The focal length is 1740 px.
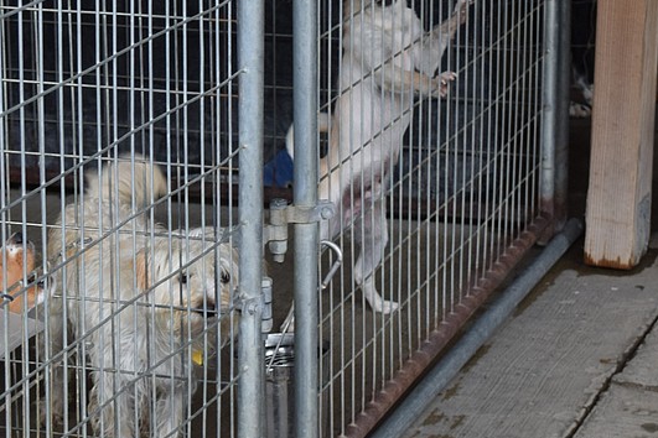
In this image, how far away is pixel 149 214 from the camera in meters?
3.19

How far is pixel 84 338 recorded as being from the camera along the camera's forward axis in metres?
2.85

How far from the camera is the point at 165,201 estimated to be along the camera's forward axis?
3582 mm

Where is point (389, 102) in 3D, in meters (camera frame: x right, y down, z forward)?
(0.17, -0.33, 4.86)

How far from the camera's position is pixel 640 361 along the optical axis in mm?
4580

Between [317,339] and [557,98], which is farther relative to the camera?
[557,98]

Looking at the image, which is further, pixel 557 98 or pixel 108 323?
pixel 557 98

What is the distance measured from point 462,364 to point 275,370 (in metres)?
0.74

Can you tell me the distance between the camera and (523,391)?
439cm

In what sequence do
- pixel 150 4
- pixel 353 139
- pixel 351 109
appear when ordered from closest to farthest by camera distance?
pixel 150 4 → pixel 351 109 → pixel 353 139

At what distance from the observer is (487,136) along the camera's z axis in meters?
5.28

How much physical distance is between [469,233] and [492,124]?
1.00 ft

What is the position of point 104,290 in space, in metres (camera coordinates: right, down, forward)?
(-0.46, 0.15, 3.53)

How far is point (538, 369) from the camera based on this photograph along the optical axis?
14.8 ft

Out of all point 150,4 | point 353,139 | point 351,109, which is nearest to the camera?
point 150,4

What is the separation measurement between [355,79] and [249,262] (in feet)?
3.32

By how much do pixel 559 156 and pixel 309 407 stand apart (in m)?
2.04

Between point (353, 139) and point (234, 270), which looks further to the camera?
point (353, 139)

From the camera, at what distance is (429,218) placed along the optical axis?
440 cm

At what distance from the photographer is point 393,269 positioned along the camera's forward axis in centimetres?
518

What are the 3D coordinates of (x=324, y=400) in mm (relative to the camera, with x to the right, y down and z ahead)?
(-12, 434, 4169)

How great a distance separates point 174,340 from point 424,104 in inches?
85.2

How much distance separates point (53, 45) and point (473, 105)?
1649 millimetres
